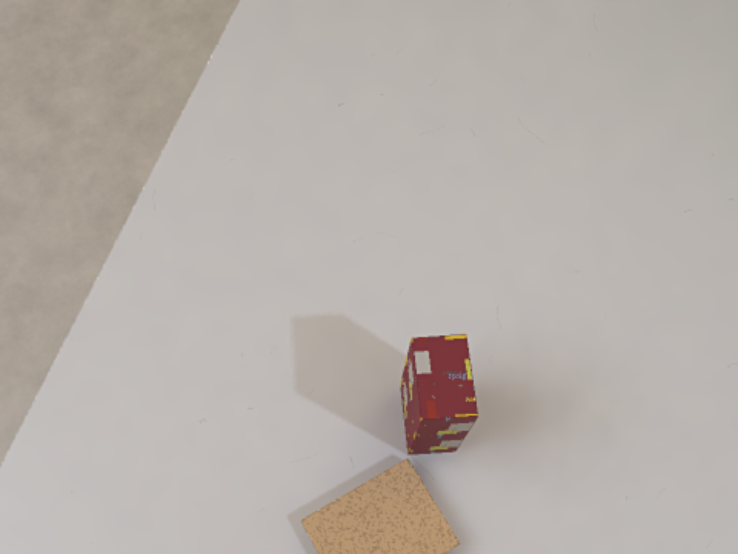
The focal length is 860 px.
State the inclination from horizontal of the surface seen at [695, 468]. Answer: approx. 0°
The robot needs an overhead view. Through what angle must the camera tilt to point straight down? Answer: approx. 22°
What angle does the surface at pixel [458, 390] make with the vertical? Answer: approx. 90°
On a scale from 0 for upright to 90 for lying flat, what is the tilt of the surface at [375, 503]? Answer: approx. 90°
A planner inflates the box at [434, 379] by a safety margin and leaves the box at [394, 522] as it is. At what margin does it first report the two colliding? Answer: approx. 0.5 cm
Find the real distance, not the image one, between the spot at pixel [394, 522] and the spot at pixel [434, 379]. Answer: approx. 12.9 cm
